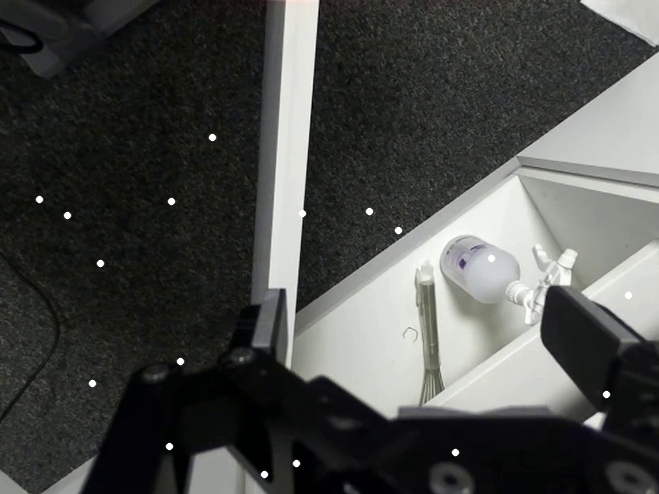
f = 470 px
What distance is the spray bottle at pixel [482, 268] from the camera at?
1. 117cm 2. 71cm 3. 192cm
2
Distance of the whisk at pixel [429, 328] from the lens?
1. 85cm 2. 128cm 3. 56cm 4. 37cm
1
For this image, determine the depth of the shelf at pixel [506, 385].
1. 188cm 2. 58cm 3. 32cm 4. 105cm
2
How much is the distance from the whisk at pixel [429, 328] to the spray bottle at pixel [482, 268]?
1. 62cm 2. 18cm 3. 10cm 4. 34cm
2
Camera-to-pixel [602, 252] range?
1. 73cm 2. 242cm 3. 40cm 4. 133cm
1
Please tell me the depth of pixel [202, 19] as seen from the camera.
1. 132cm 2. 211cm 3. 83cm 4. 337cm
3
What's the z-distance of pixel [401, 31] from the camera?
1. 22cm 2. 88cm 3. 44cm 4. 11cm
2
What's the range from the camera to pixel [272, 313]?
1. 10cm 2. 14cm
2
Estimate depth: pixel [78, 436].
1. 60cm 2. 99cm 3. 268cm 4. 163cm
2
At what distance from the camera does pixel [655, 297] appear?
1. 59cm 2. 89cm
1
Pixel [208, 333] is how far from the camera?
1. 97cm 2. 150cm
1
